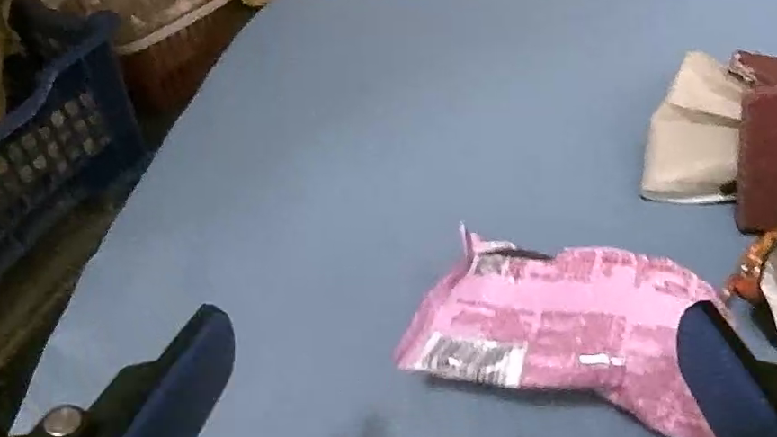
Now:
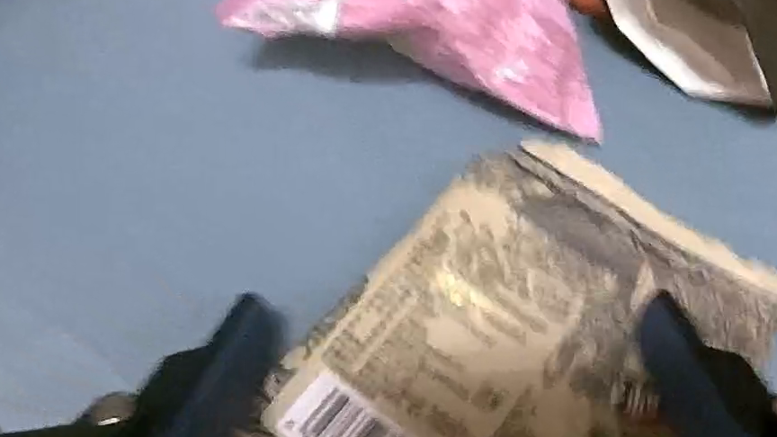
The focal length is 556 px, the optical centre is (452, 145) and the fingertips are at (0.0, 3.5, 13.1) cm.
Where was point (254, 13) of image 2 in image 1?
[435, 357]
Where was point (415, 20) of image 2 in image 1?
[598, 381]
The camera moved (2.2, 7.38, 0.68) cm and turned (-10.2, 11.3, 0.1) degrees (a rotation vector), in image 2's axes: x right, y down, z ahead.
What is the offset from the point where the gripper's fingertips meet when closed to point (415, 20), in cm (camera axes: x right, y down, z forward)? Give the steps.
Match in image 1: (598, 381)
Lens distortion: too large to triangulate
Estimated depth ≈ 15.0 cm
Right of the camera = (x - centre x) · depth / focal length = (415 - 452) · 15.0 / 556 = -1.0 cm
Down from the camera = (y - centre y) · depth / focal length = (20 - 145) · 15.0 / 556 = -3.4 cm
From the fingertips = (right, down, depth) - fingertips = (-1.0, -3.4, 15.0) - (0.0, 3.5, 13.1) = (-1.0, -6.9, 1.9) cm
Would the fingertips close on that exact spot? no
